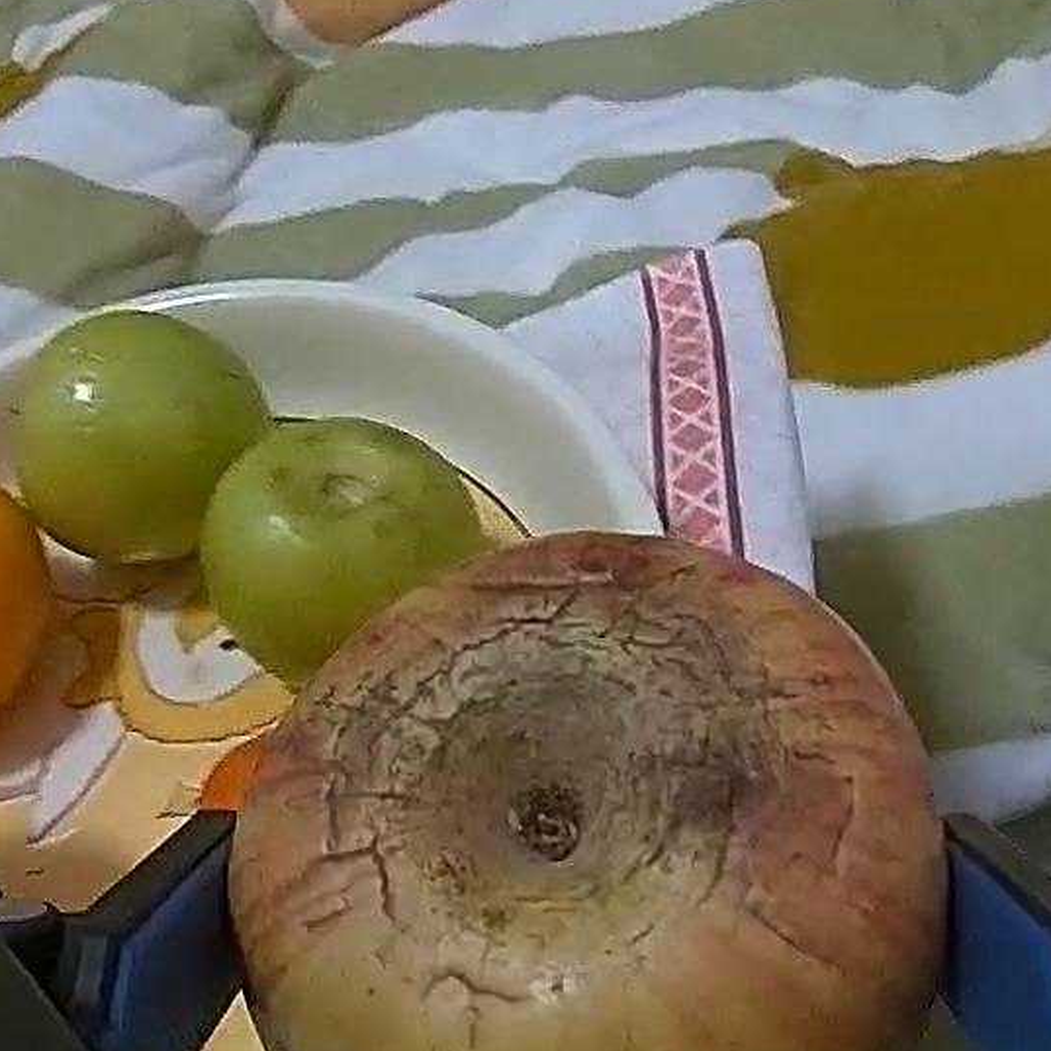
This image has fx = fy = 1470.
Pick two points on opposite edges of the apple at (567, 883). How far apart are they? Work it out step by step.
Physical size ~ 5.9 cm
Opposite edges: (231, 883), (946, 883)
Apparent size = 946 - 231 = 715 px
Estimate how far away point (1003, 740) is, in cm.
44.4
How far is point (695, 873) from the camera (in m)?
0.11
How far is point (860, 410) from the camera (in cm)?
46.5
